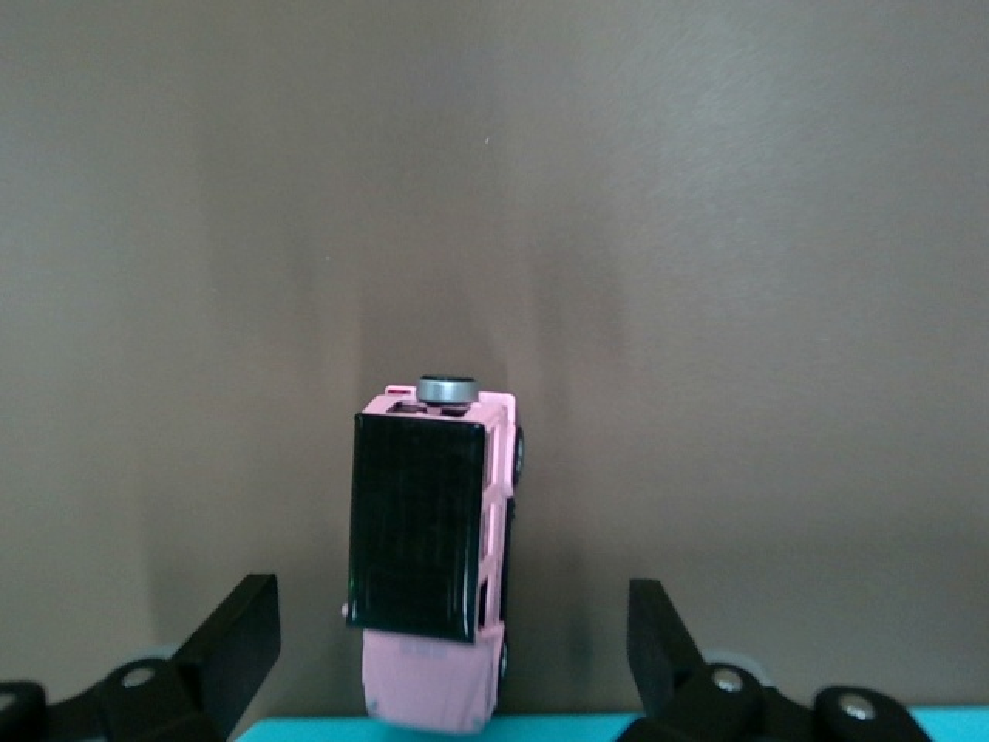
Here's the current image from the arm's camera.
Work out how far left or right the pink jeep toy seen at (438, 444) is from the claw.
0.006 m left.

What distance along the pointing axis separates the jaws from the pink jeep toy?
Approx. 0.013 m.

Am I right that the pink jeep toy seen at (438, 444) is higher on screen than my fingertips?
Yes.

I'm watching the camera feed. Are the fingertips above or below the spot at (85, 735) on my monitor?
Above.

